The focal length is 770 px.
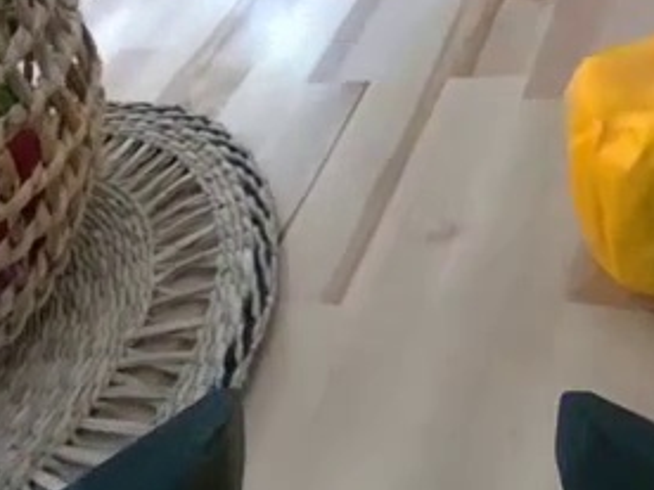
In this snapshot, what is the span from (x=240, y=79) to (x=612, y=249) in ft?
0.969

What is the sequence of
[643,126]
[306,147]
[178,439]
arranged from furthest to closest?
1. [306,147]
2. [643,126]
3. [178,439]

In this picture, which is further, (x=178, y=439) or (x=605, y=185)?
(x=605, y=185)

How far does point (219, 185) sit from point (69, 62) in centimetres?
9.8

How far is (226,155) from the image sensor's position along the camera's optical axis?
0.413 meters

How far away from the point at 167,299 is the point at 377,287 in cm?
9.7

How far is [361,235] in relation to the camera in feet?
1.140

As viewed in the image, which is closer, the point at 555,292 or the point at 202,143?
the point at 555,292

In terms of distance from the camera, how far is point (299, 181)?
39.1 cm

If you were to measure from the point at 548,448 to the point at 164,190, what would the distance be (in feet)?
0.845

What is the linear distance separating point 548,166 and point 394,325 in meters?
0.105

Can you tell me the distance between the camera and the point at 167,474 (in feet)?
0.247

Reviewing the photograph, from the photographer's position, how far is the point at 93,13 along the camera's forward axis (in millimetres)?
646

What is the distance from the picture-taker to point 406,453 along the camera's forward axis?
0.852 ft

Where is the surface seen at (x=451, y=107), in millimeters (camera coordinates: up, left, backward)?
(70, -64, -397)

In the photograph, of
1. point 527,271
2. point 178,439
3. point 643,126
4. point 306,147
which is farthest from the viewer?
point 306,147

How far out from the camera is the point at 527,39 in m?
0.420

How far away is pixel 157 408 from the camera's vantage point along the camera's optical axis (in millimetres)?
302

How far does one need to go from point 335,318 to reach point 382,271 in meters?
0.031

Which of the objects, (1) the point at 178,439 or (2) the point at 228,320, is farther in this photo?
(2) the point at 228,320

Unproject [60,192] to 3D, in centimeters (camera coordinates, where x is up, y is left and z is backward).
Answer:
(2.1, 10.9, -31.8)

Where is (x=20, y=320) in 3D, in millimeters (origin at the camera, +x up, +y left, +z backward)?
(-32, 129, -323)

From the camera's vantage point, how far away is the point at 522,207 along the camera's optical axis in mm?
329
